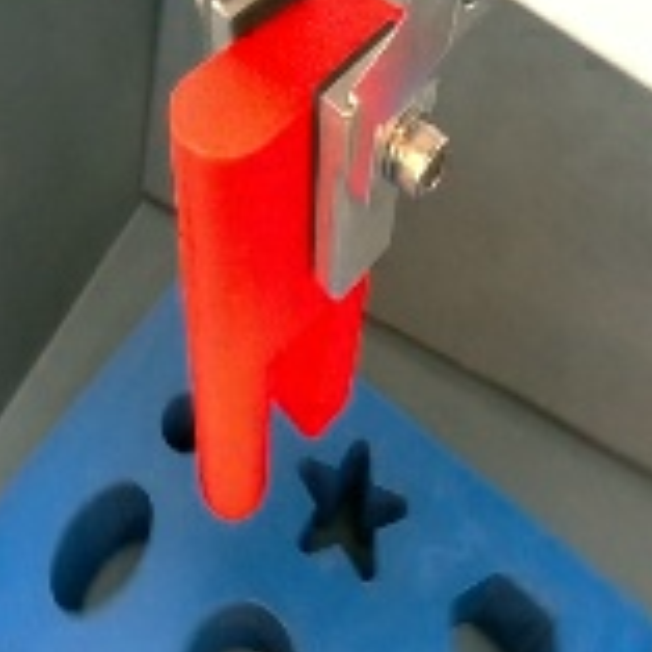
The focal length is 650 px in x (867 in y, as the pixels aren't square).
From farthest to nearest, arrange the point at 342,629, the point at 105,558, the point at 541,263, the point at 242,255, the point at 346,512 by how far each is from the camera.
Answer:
the point at 541,263 > the point at 346,512 > the point at 105,558 > the point at 342,629 > the point at 242,255

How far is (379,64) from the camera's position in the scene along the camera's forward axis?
0.110 m

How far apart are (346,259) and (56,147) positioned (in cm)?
24.7

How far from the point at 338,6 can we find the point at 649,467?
275 mm

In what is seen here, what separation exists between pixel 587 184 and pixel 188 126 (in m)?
0.260

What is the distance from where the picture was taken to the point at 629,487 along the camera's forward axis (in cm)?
33.4

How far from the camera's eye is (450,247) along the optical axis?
1.127 ft

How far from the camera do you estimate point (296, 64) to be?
0.119 metres

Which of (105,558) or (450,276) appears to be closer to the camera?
(105,558)

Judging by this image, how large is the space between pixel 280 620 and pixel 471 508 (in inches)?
3.32

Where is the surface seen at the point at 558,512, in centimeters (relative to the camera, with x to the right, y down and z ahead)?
(11.3, 6.8, 32.4)

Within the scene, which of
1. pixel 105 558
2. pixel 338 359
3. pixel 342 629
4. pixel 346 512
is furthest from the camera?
pixel 346 512

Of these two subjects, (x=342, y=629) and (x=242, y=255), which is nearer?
(x=242, y=255)

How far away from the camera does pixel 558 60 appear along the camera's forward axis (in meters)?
0.320

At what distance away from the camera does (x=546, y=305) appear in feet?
1.097

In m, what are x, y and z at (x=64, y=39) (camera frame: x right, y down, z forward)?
(-0.133, -0.109, 0.319)

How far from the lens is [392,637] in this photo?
24.0cm

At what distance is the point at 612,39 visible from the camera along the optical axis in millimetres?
68

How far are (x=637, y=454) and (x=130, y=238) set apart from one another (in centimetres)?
28.7

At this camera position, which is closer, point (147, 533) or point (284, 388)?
point (284, 388)

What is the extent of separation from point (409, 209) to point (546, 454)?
0.385 feet

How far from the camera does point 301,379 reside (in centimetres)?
18.3

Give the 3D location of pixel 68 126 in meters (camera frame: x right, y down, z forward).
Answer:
(-0.135, -0.079, 0.331)
